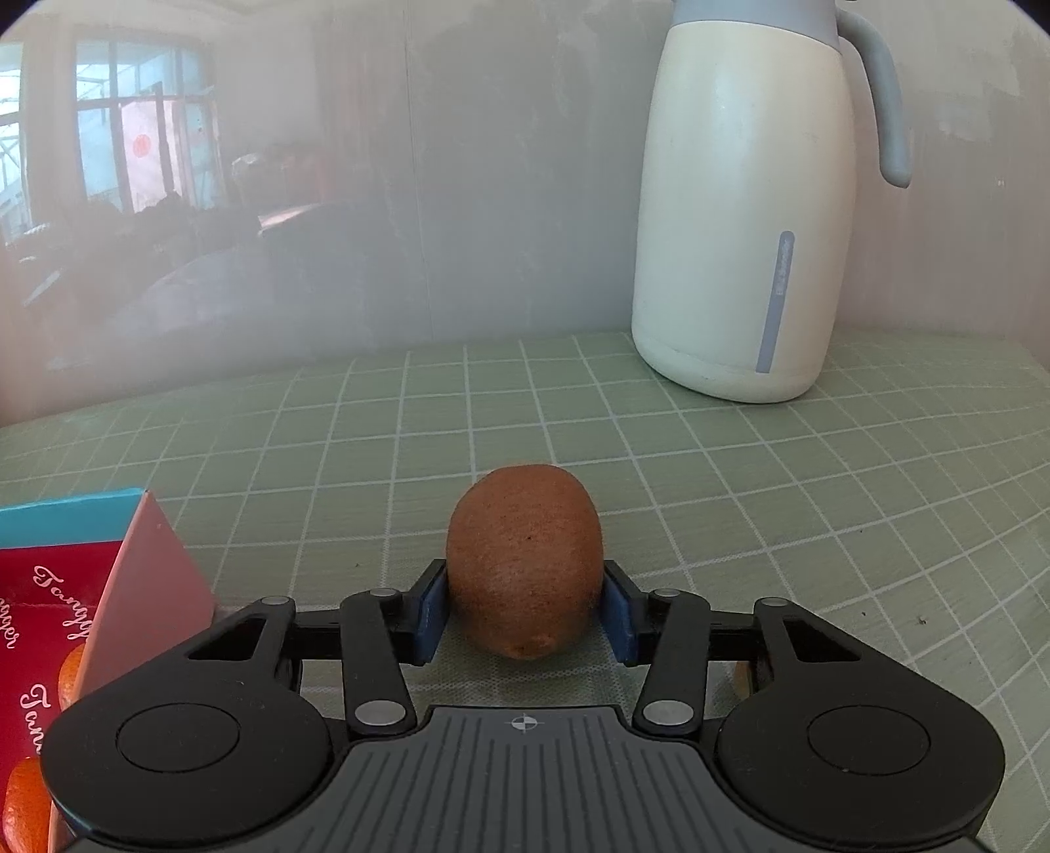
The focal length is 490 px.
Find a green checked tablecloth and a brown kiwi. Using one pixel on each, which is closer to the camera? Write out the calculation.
Green checked tablecloth: pixel (788, 525), depth ~ 18.0 cm
Brown kiwi: pixel (525, 558), depth ~ 11.9 cm
Compare the depths: 11.9 < 18.0
Closer to the camera: brown kiwi
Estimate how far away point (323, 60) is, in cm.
21.5
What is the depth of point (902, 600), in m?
0.143
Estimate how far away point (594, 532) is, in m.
0.128
